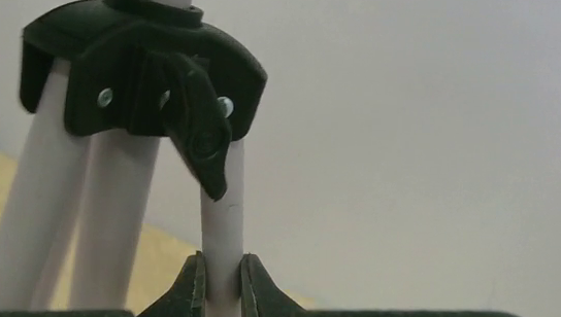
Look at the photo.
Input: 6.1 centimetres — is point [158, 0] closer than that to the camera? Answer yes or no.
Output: no
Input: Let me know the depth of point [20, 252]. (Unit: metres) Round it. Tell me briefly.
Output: From where the picture was taken, point [20, 252] is about 0.10 metres away.
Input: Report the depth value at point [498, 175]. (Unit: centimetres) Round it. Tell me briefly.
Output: Point [498, 175] lies at roughly 37 centimetres from the camera.
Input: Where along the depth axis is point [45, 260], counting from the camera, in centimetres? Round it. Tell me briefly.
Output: Point [45, 260] sits 11 centimetres from the camera.
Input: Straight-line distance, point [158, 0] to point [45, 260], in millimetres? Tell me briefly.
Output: The Euclidean distance from point [158, 0] to point [45, 260] measures 71 millimetres.
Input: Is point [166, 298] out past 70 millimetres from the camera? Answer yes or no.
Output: yes
